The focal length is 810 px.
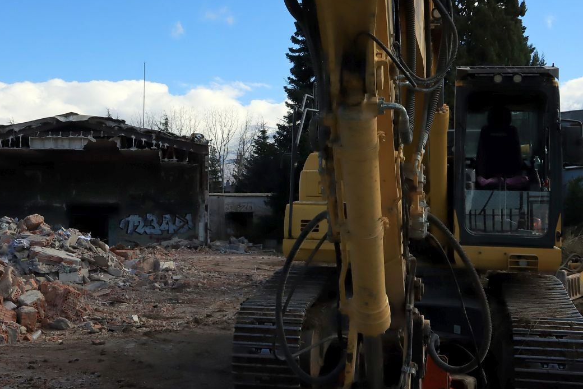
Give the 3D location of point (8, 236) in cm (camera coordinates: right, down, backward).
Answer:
(-586, 89, -1637)

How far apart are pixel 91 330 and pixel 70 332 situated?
0.28m

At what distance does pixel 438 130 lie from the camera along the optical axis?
6.47 metres

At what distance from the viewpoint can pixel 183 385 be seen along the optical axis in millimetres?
7719

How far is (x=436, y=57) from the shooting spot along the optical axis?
412cm

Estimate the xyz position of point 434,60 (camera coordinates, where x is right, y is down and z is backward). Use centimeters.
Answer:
(82, -77, -475)

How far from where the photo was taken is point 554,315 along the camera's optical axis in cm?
647

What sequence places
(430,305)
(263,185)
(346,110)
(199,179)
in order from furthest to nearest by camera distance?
1. (263,185)
2. (199,179)
3. (430,305)
4. (346,110)

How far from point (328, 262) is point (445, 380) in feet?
7.92

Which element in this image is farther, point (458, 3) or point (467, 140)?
point (458, 3)

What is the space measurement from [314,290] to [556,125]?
2.37 metres

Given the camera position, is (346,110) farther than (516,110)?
No

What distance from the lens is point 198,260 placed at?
21331mm

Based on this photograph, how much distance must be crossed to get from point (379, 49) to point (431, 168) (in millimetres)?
3319

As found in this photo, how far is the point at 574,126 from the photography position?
6.92 meters

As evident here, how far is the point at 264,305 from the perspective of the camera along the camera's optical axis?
6886mm

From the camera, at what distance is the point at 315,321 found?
6749mm

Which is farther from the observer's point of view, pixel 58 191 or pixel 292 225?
pixel 58 191

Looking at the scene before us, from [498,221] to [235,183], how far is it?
45.5 meters

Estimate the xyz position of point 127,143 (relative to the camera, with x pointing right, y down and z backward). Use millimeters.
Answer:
(-5193, -1618, -25317)

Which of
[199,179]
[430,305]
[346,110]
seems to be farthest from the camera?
[199,179]

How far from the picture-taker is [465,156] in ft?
22.4

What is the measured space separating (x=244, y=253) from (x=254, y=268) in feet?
20.6
